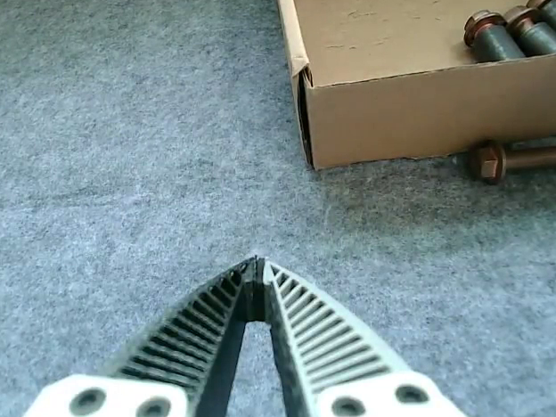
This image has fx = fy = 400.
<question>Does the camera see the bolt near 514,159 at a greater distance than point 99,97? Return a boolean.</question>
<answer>False</answer>
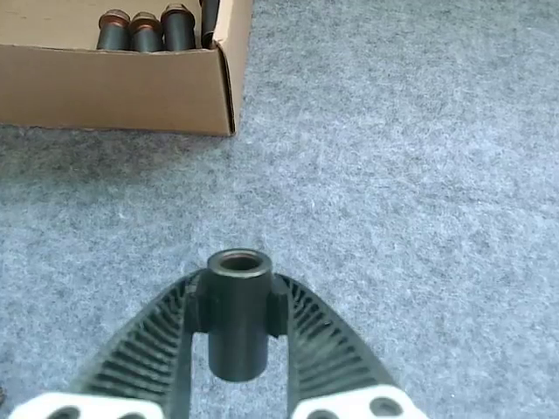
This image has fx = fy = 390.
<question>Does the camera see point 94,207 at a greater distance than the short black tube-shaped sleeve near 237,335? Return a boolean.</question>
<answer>True</answer>
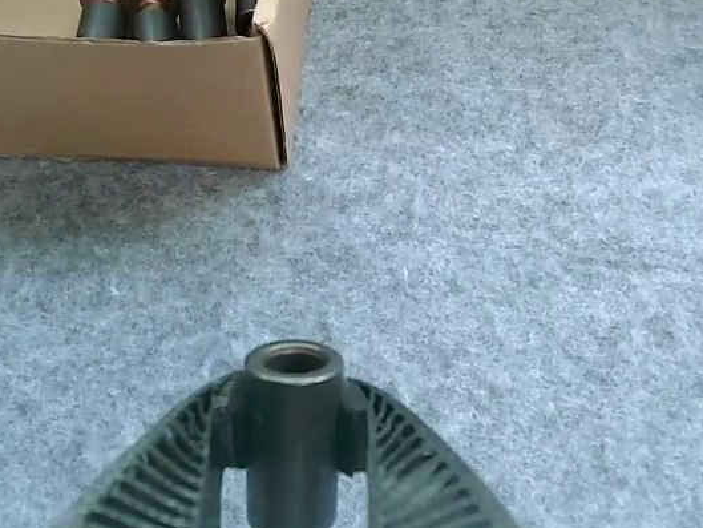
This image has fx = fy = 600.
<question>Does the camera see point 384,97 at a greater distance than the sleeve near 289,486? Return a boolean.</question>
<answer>True</answer>
